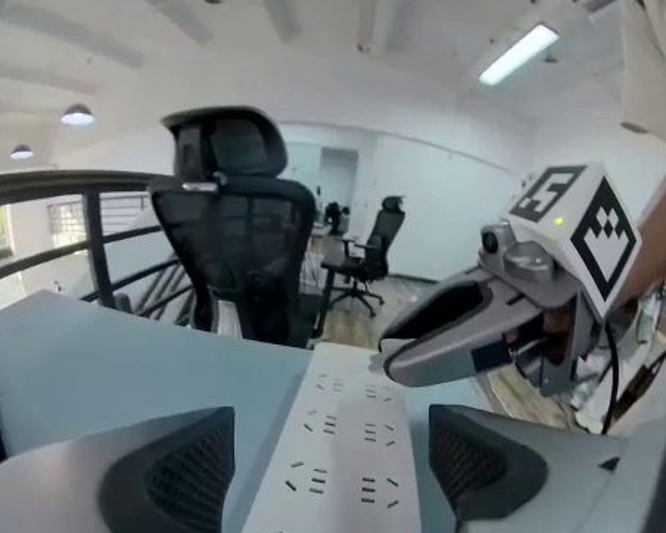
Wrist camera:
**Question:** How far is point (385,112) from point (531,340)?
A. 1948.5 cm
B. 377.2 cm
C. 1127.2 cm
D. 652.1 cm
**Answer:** B

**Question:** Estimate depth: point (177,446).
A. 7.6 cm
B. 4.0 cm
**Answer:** B

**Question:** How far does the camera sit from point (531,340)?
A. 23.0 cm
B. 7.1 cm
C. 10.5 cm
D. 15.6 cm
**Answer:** C

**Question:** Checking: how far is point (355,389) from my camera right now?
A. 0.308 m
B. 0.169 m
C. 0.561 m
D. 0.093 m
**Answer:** B

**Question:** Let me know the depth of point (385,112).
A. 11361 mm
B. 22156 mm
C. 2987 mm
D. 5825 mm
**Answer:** C

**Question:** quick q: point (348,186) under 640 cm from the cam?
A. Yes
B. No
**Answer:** A

